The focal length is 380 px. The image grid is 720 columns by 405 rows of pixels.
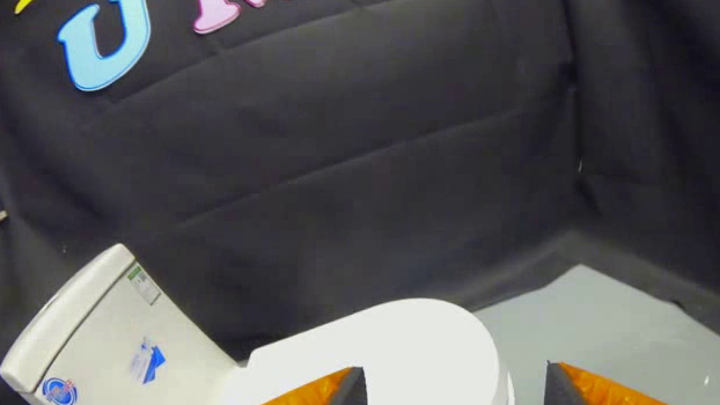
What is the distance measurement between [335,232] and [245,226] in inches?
8.82

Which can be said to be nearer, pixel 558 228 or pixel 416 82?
pixel 416 82

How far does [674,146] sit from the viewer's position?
614 mm

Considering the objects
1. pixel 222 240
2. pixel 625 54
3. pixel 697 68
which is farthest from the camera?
pixel 222 240

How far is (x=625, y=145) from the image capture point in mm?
766

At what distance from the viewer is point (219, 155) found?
835 mm

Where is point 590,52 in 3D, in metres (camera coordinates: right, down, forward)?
(0.547, -0.448, 0.752)

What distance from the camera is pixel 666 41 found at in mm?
520

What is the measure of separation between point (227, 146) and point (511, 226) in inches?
31.18

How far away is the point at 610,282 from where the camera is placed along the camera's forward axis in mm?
797

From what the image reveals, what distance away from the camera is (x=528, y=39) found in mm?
803

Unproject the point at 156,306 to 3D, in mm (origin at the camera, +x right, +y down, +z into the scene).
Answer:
(-345, 182, 538)

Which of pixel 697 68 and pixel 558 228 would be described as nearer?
pixel 697 68

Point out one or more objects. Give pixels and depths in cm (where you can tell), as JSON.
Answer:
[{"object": "tank", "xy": [104, 347]}, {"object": "pale floor", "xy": [631, 341], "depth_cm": 60.8}, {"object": "toilet lid", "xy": [427, 383]}]

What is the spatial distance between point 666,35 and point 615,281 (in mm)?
712

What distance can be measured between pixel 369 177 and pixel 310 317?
49.0cm

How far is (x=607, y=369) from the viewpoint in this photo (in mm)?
579

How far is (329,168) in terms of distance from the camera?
87.8 cm
